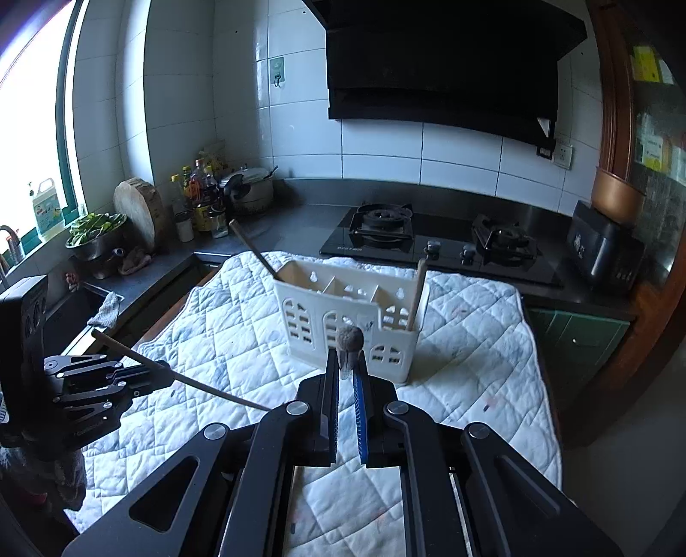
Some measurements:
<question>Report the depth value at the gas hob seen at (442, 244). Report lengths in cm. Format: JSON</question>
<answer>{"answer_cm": 78.7}</answer>
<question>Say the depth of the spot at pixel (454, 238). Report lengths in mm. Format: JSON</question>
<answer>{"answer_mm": 830}</answer>
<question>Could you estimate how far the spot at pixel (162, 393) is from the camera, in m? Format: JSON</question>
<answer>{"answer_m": 0.332}</answer>
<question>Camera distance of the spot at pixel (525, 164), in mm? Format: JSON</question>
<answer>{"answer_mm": 793}</answer>
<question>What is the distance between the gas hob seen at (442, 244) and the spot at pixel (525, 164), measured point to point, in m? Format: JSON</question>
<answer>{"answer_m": 0.571}</answer>
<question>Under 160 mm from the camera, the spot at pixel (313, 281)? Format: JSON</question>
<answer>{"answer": false}</answer>
